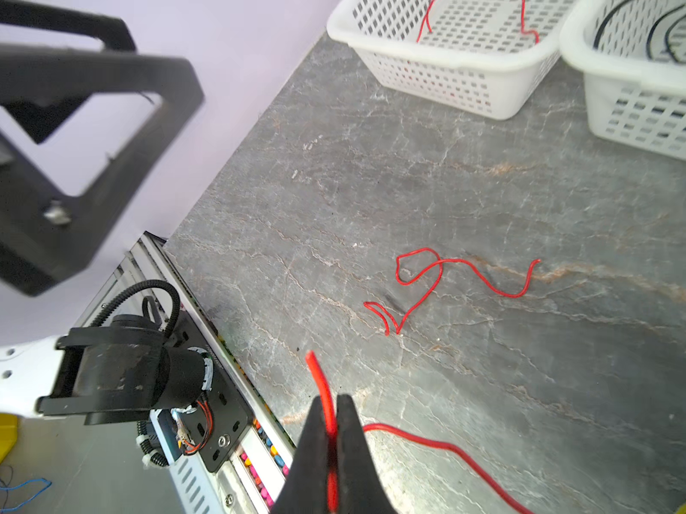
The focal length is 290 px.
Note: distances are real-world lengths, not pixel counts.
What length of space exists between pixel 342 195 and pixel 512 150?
195mm

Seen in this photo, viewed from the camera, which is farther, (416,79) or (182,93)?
(416,79)

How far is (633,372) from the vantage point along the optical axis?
21.9cm

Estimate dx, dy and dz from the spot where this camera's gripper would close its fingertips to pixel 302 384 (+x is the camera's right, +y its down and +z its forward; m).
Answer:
(-0.039, 0.081, 0.217)

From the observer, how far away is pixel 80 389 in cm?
23.3

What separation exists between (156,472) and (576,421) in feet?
1.42

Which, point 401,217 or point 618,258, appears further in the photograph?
point 401,217

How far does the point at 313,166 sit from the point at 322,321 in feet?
0.71

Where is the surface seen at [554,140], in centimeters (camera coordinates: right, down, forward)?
(21.2, -11.1, 29.7)

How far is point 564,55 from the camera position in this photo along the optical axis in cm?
20.5

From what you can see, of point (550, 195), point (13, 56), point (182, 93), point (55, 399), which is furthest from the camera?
point (550, 195)

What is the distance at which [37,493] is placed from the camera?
15.91 inches

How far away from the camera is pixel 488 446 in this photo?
236 millimetres

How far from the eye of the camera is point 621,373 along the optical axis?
0.727 ft

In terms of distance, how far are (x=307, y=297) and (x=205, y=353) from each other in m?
0.15

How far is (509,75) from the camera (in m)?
0.25

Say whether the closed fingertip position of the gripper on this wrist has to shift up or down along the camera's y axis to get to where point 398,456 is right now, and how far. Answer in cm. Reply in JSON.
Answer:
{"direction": "down", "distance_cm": 11.4}

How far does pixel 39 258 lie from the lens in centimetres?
8.7

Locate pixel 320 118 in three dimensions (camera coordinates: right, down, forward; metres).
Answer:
(-0.038, -0.210, 0.455)

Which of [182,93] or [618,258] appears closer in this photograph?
[182,93]

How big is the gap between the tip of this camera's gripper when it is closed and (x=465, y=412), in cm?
20.1

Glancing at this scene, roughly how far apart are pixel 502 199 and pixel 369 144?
0.595ft

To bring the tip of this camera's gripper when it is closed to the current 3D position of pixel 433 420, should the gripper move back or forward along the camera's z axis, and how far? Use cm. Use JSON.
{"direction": "forward", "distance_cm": 16.1}

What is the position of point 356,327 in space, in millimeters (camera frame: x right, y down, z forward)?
(14, 70, 312)

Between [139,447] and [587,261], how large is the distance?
53.2 cm

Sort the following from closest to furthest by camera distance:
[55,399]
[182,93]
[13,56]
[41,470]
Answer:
[13,56], [182,93], [55,399], [41,470]

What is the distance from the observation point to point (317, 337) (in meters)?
0.33
